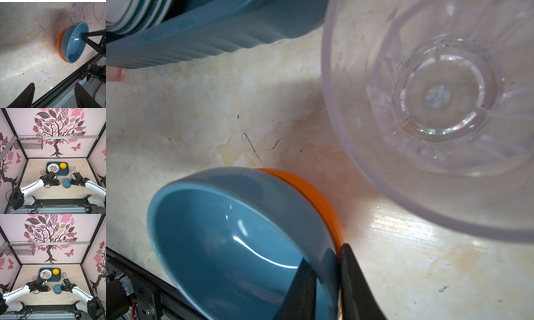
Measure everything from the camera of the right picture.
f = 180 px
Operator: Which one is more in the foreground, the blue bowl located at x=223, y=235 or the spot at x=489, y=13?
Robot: The spot at x=489, y=13.
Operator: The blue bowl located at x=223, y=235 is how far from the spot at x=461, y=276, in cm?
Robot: Around 17.2 cm.
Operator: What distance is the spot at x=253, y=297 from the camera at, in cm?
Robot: Around 14.2 cm.
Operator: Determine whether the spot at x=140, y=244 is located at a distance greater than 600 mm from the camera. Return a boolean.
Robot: False
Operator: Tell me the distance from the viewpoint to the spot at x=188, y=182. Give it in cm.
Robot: Around 9.2 cm.
